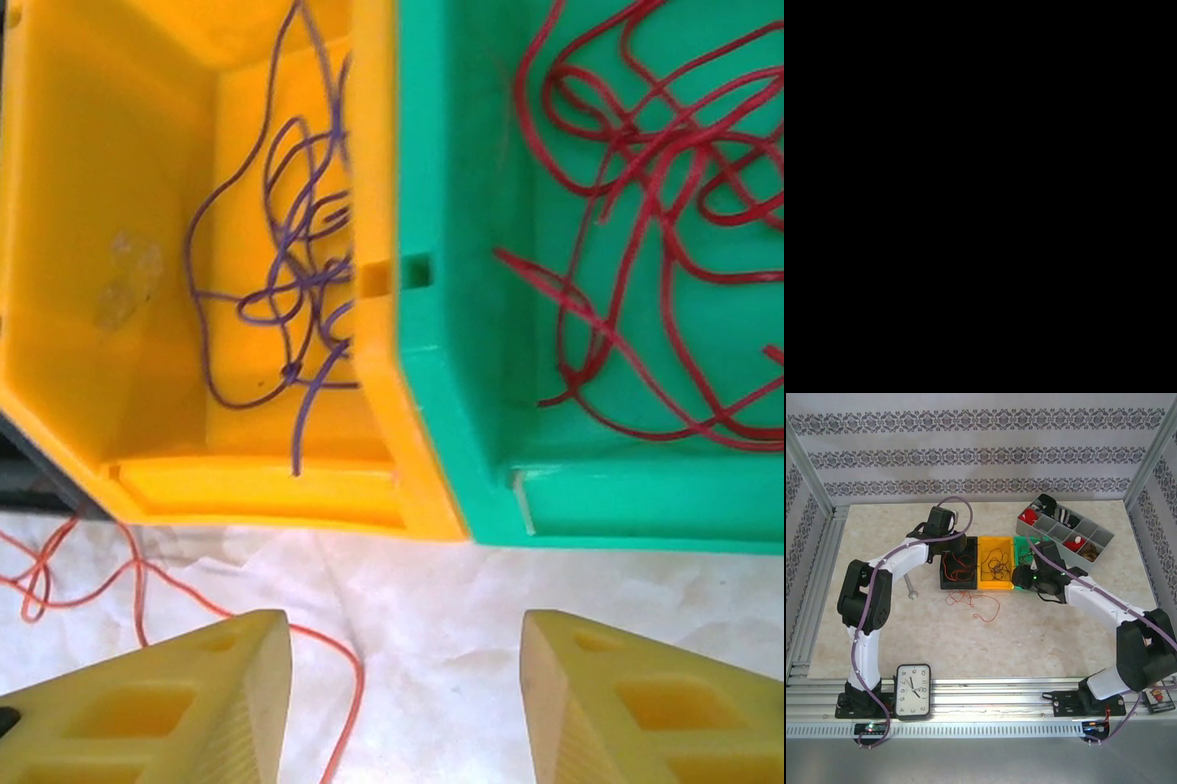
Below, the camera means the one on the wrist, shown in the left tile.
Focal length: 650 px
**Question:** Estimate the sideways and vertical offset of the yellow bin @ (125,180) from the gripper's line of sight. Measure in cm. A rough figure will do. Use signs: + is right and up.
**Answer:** -9, 5

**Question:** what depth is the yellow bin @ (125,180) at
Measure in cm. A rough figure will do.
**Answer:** 20

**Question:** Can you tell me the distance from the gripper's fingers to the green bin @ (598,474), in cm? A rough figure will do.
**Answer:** 6

